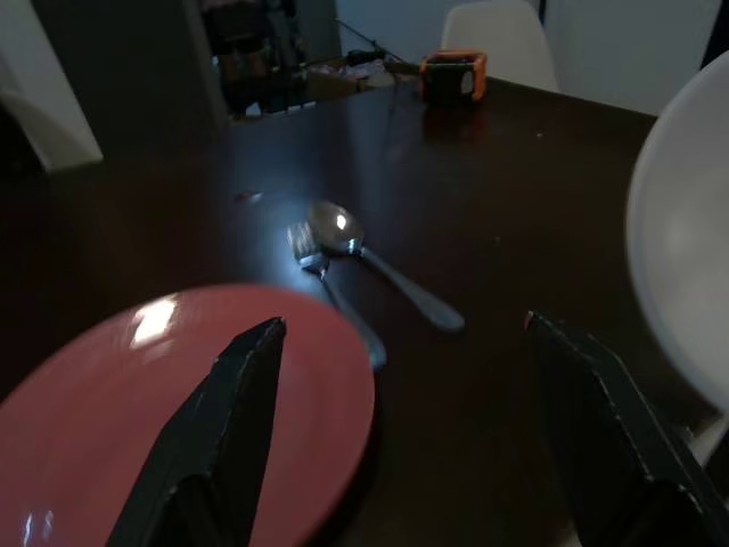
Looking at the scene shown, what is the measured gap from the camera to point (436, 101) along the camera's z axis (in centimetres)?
75.2

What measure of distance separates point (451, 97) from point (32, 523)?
0.71 metres

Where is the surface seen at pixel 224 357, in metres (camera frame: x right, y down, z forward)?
(-0.028, 0.017, 0.088)

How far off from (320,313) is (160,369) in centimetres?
10.8

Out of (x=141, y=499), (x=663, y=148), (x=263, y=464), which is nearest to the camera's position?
(x=141, y=499)

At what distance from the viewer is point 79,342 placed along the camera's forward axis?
0.30m

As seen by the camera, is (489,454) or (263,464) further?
(489,454)

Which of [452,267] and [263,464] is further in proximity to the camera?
[452,267]

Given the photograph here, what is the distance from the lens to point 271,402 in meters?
0.10

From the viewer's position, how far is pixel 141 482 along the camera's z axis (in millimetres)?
65

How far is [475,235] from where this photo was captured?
41.9 cm

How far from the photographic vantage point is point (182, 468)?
6.6 cm

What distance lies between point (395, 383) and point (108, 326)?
0.20m

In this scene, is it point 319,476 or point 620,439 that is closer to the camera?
point 620,439

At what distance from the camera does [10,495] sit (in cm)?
22.3

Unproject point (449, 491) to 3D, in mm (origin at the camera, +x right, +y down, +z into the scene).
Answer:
(37, 108, 223)

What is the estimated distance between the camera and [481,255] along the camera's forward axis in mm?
390

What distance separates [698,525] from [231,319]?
0.991 ft

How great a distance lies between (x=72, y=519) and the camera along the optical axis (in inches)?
8.66

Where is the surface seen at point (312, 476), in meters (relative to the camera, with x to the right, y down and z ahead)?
(-0.027, 0.094, 0.209)

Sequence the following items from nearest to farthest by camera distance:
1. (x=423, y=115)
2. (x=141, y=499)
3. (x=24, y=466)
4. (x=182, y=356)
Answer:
(x=141, y=499) < (x=24, y=466) < (x=182, y=356) < (x=423, y=115)

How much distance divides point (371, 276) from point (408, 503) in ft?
0.62

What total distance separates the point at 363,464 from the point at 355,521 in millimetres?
28
